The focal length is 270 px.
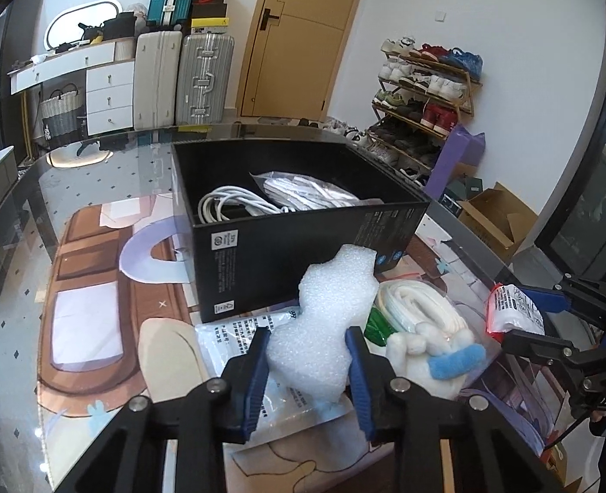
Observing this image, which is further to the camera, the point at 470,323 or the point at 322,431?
the point at 470,323

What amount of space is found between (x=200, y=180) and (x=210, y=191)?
1.4 cm

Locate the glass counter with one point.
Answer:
(94, 185)

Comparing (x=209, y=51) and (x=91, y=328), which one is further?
(x=209, y=51)

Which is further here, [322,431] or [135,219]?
[135,219]

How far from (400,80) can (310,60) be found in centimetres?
112.5

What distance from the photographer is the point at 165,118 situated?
58.29 inches

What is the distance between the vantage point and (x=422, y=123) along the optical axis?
1361mm

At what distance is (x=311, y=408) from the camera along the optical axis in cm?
11.6

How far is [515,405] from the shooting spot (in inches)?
5.41

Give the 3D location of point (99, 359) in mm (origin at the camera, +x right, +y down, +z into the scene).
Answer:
(-122, 64, 113)

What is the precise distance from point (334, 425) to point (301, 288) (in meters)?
0.079

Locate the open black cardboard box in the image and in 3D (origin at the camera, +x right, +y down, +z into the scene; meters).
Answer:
[294, 242], at (-0.005, -0.002, 0.145)

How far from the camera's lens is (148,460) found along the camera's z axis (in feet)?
0.148

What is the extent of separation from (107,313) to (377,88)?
7.728ft

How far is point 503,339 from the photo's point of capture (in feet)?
0.418

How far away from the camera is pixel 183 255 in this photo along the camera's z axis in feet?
0.582

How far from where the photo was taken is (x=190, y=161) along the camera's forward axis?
192 millimetres

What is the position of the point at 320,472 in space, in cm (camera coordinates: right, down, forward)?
(0.8, 11.3, 9.8)
